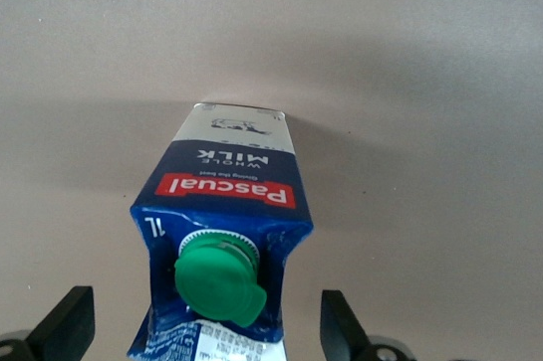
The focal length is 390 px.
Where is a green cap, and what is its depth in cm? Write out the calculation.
Pixel: (217, 277)
Endpoints: (212, 319), (231, 233)
Apparent span = √((231 - 212)² + (319 - 233)²) = 88 px
Real span ≈ 3.3 cm
Distance from the camera = focal length × real span / apparent span = 390 × 3.3 / 88 = 14.6 cm
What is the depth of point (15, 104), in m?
0.33
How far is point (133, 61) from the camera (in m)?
0.31
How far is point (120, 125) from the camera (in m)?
0.33
